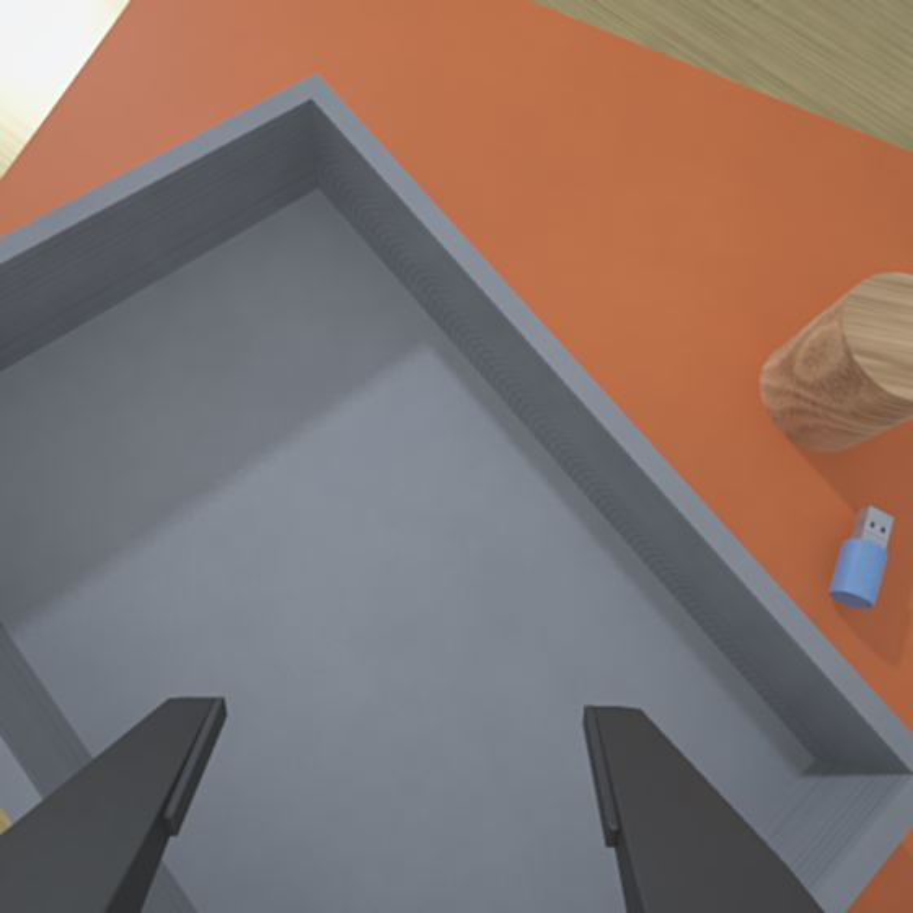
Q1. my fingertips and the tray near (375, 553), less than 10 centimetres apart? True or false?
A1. True

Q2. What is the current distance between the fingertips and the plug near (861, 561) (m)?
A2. 0.155

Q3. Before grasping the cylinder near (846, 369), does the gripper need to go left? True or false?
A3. False

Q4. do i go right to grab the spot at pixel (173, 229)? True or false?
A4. False

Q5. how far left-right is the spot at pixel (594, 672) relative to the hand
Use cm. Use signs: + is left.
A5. -4.7

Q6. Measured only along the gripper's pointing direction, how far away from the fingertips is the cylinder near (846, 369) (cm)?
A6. 9.5

